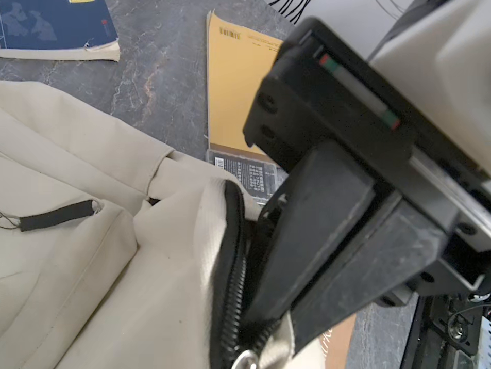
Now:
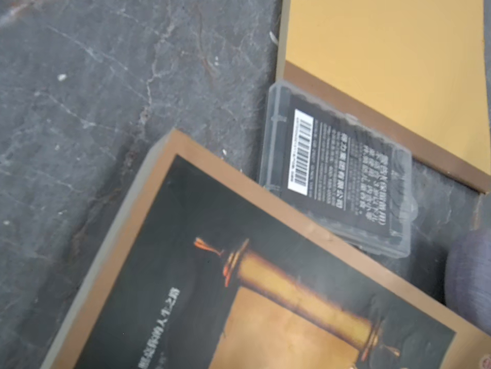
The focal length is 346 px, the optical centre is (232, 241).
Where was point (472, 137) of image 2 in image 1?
hidden
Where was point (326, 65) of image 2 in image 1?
[229, 140]
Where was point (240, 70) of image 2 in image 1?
[193, 149]
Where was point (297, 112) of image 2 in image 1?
[216, 158]
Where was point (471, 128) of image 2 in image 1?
hidden
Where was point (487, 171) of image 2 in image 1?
hidden
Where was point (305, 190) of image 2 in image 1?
hidden
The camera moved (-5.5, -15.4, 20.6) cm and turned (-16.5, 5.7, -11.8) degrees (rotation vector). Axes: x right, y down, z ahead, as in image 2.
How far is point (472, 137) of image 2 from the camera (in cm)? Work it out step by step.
Match in image 1: hidden, so can't triangulate
Estimated depth ≈ 23.0 cm
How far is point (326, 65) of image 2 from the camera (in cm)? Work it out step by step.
Match in image 1: (229, 140)
Lens distortion: small, but non-square pixels can throw off triangulation
Estimated depth ≈ 17.1 cm
